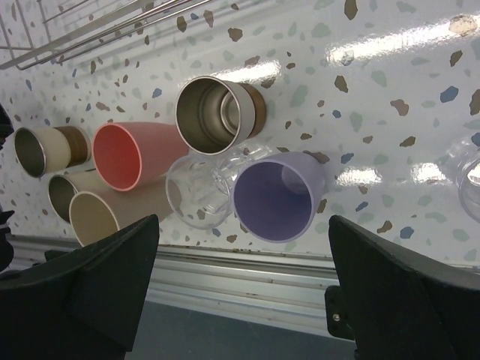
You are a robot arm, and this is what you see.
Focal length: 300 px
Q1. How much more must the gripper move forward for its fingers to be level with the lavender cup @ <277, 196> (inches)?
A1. 4.6 inches

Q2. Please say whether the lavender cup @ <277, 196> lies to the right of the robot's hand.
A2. Yes

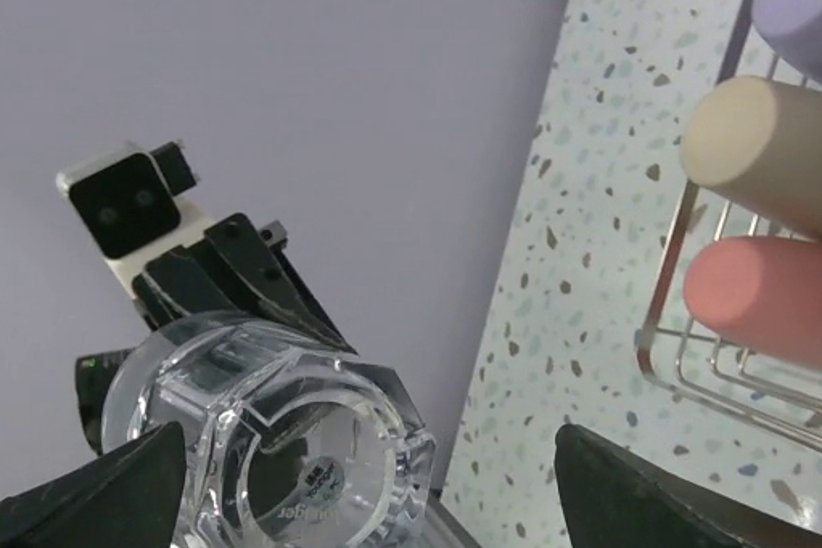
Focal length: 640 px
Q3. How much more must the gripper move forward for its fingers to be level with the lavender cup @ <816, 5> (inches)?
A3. 10.7 inches

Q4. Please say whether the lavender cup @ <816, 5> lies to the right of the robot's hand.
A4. Yes

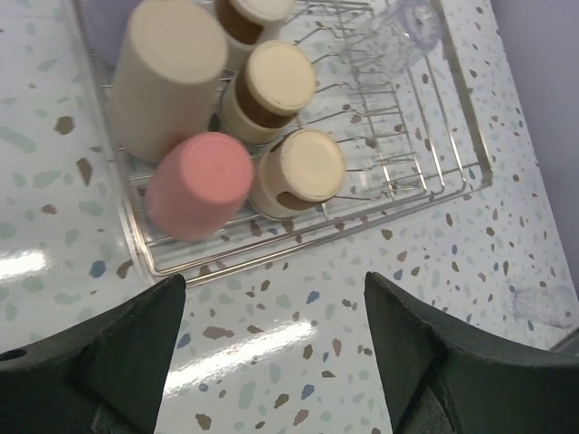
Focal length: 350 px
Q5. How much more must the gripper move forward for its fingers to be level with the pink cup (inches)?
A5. 3.6 inches

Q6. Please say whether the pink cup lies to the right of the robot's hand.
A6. No

